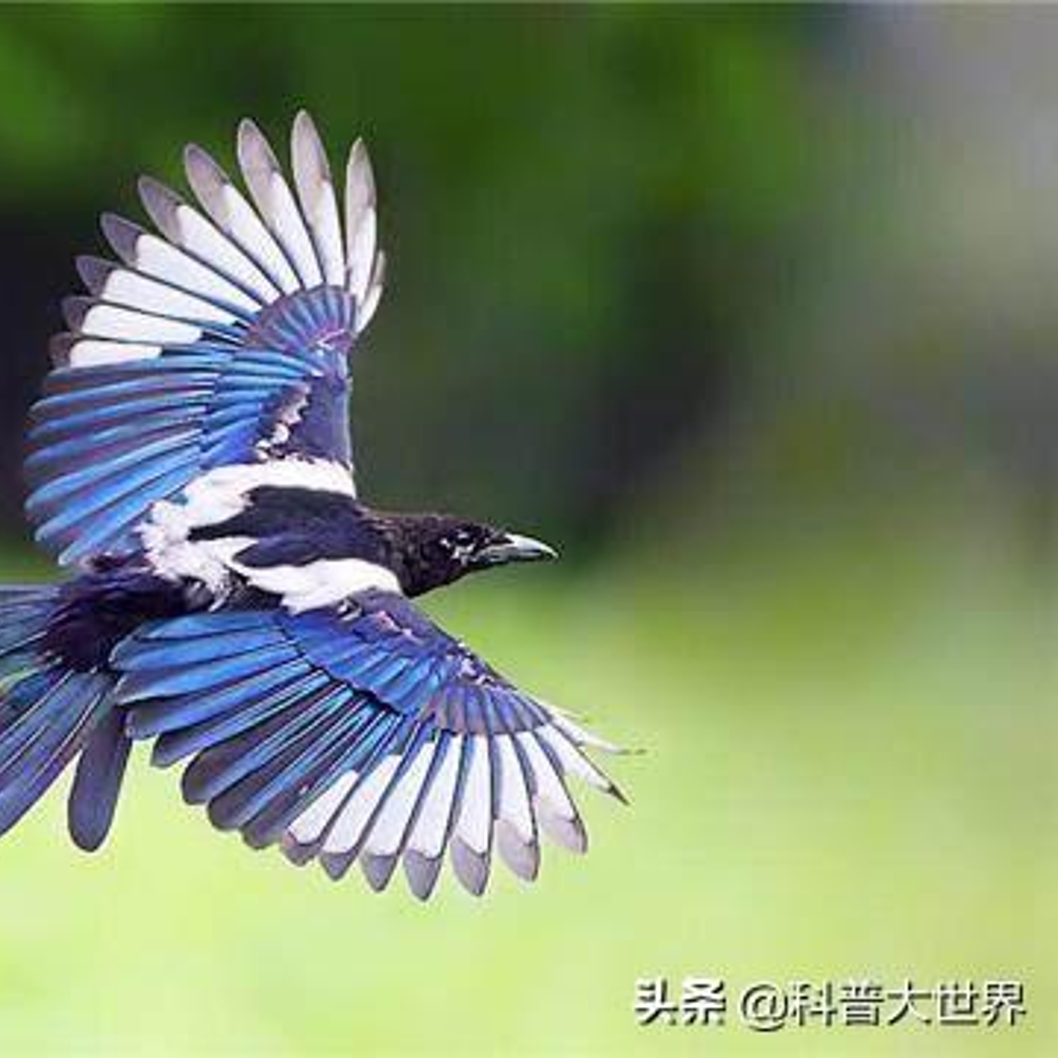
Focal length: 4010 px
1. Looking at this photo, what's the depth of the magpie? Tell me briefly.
Approximately 2.13 m.
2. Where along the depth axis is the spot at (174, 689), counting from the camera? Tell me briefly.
About 2.06 m.
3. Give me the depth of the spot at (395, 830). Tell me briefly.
Depth: 2.03 m.
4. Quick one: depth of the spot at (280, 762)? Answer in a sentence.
The spot at (280, 762) sits about 2.05 m away.
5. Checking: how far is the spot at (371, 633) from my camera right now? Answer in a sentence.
The spot at (371, 633) sits about 2.09 m away.
